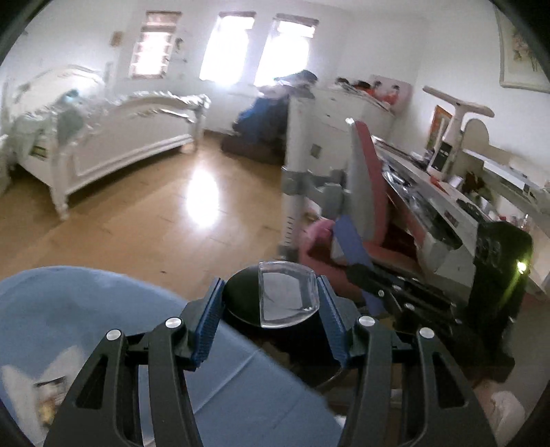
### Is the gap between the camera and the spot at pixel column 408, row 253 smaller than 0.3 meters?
no

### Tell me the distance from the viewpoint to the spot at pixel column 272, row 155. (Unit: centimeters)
Close to 251 centimeters.

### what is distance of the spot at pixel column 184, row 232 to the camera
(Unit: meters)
Somewhere near 1.16 meters.

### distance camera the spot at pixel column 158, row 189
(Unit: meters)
1.48 meters or so.

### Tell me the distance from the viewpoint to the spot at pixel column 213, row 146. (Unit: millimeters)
Estimated at 2749 millimeters.

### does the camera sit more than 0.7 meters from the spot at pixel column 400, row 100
yes

